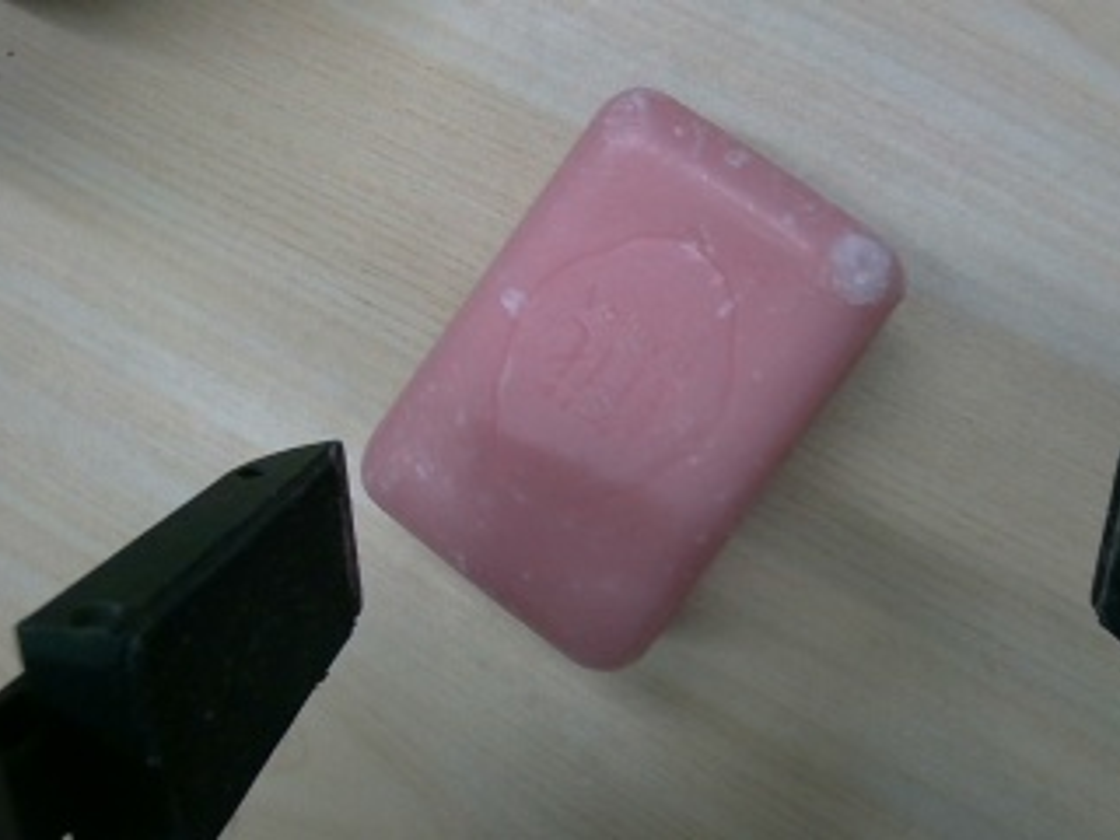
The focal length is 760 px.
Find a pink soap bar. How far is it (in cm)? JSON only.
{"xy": [687, 292], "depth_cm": 10.7}
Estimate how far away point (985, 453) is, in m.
0.131
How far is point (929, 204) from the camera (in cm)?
13.3
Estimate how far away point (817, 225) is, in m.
0.105
